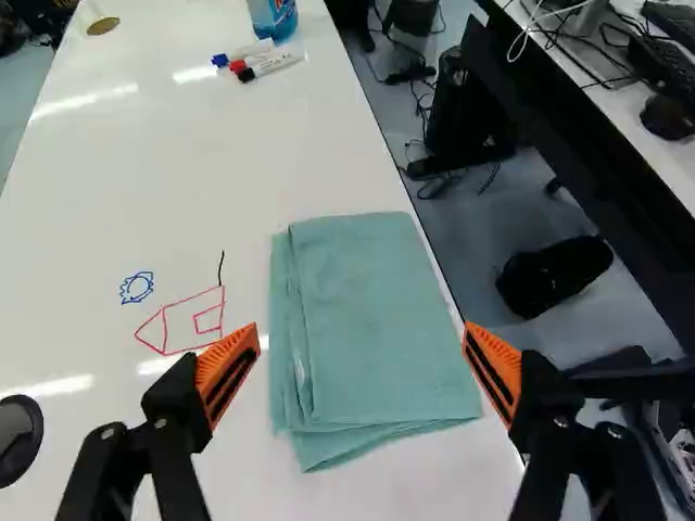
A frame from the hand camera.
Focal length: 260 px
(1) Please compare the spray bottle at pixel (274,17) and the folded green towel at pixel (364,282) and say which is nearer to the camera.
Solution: The folded green towel
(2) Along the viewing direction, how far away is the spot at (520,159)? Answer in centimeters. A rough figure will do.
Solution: Approx. 140 cm
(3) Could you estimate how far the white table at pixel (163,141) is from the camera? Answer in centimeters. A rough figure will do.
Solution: Approx. 41 cm
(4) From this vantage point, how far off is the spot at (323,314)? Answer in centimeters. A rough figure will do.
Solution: Approx. 28 cm
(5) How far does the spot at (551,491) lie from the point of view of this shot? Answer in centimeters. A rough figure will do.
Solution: Approx. 8 cm
